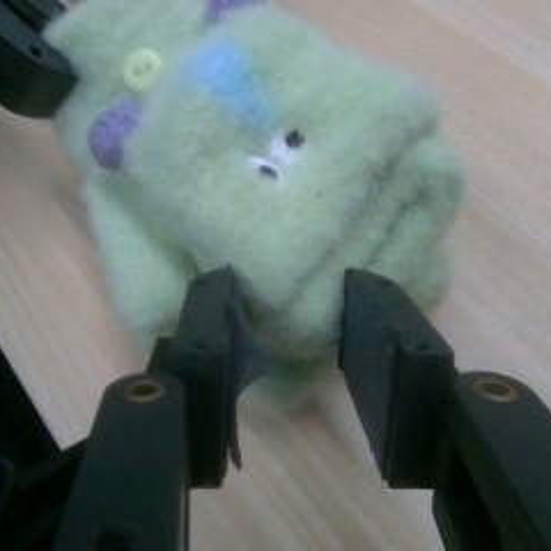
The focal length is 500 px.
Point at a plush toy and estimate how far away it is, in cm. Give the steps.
Position in the image: (265, 159)
Opposite edges: (96, 231), (439, 112)
Apparent size = √((439 - 96)² + (231 - 112)²) = 363 px
True size ≈ 7.6 cm
Distance = focal length · true size / apparent size = 500 · 7.6 / 363 = 10.5 cm
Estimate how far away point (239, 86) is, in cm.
10.9
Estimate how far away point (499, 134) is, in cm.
16.3
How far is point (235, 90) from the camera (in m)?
0.110
